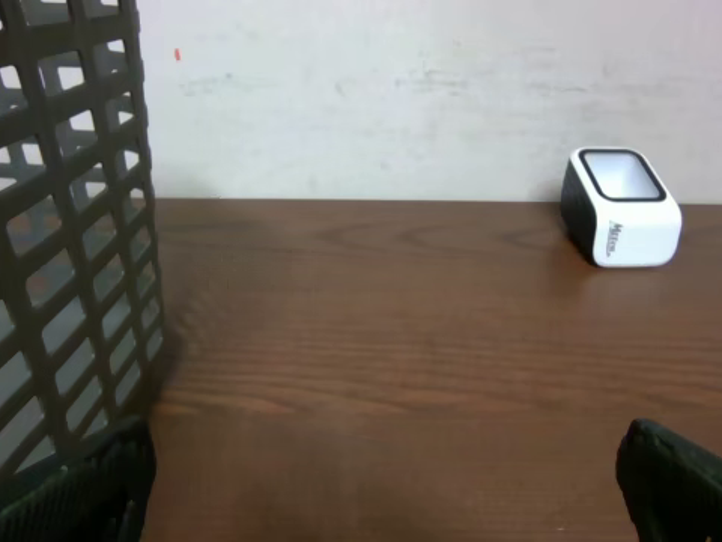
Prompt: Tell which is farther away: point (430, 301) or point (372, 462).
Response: Point (430, 301)

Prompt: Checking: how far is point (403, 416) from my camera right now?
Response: 31.6 centimetres

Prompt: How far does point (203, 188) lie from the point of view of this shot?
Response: 59.7 centimetres

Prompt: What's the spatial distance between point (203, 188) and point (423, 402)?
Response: 40.2 centimetres

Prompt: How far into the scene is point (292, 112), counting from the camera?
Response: 54.9 centimetres

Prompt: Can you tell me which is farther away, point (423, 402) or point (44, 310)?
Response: Point (423, 402)

